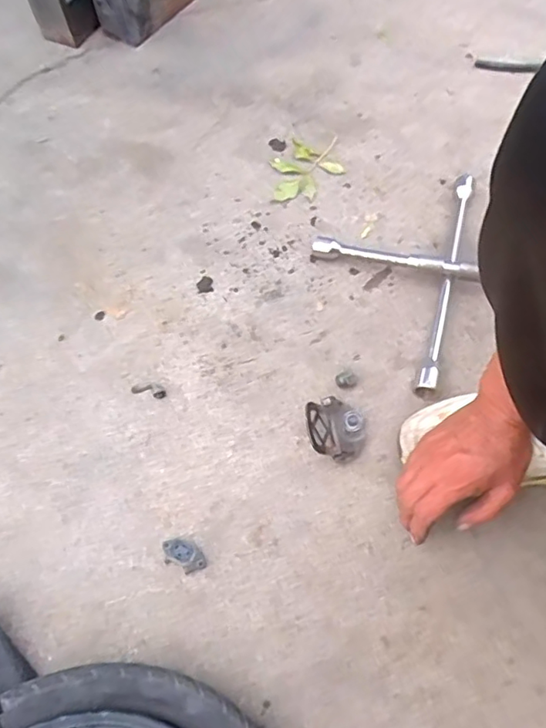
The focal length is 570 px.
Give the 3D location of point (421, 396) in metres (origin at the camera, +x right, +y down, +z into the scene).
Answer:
(0.168, 0.036, 0.641)

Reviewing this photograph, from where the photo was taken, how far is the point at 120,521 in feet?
1.929

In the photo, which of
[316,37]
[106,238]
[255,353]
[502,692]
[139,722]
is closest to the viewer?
[139,722]

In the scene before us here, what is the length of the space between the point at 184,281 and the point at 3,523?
35.4cm

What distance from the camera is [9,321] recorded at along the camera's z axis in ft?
2.343

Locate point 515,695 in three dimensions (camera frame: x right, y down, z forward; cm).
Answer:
(21.6, 29.5, 50.4)

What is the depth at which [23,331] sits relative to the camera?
705 mm

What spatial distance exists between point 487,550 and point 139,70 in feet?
2.924

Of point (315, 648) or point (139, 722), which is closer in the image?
point (139, 722)

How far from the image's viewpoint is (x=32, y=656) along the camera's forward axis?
53.1cm

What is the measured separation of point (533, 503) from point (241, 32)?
0.903 meters

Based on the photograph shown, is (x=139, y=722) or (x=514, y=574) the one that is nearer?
(x=139, y=722)

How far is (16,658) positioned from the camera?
514 mm

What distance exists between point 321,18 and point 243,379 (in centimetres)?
75.4

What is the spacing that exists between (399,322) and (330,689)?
1.343 ft

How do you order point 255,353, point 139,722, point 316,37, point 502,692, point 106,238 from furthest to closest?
point 316,37, point 106,238, point 255,353, point 502,692, point 139,722

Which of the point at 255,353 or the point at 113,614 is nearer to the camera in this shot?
the point at 113,614

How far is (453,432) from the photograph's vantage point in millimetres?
531

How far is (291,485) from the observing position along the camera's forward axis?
604mm

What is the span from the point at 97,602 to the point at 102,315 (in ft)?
1.097

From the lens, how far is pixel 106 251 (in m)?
0.766

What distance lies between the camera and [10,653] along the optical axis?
0.514 metres

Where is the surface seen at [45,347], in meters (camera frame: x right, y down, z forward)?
(-0.278, -0.020, 0.693)
